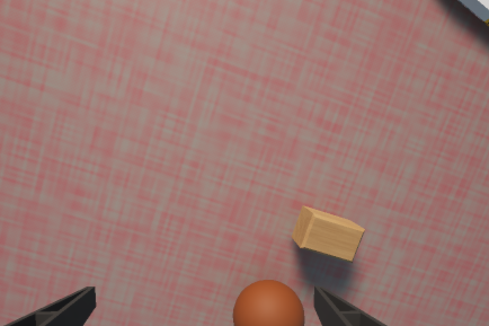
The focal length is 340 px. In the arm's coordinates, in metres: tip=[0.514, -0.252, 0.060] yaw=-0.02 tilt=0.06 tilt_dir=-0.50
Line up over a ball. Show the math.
Ball: pixel (268, 317)
Spot straight below the gripper: (206, 252)
Error right in the picture: about 0.030 m
Error up in the picture: about -0.021 m
Picture right, in the arm's axes = (cos(yaw), sin(yaw)) = (cos(-0.02), sin(-0.02)) = (1.000, -0.020)
Picture up, in the arm's axes = (-sin(yaw), cos(yaw)) = (0.020, 1.000)
Move = error right * picture right + error up * picture up = 0.030 * (1.000, -0.020) + (-0.021) * (0.020, 1.000) = (0.030, -0.022) m
Goal = tip + move = (0.514, -0.252) + (0.030, -0.022) = (0.544, -0.274) m
Distance to move = sqrt(0.030^2 + (-0.022)^2) = 0.037 m
Lined up already (within 0.02 m)? 0.037 >= 0.02, so no
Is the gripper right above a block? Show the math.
Block: pixel (327, 234)
Spot straight below the gripper: (206, 252)
Error right in the picture: about 0.064 m
Error up in the picture: about 0.017 m
Picture right, in the arm's axes = (cos(yaw), sin(yaw)) = (cos(-0.02), sin(-0.02)) = (1.000, -0.020)
Picture up, in the arm's axes = (-sin(yaw), cos(yaw)) = (0.020, 1.000)
Move = error right * picture right + error up * picture up = 0.064 * (1.000, -0.020) + 0.017 * (0.020, 1.000) = (0.064, 0.016) m
Goal = tip + move = (0.514, -0.252) + (0.064, 0.016) = (0.578, -0.236) m
Distance to move = sqrt(0.064^2 + 0.016^2) = 0.066 m
Lined up (within 0.02 m)? 0.066 >= 0.02, so no
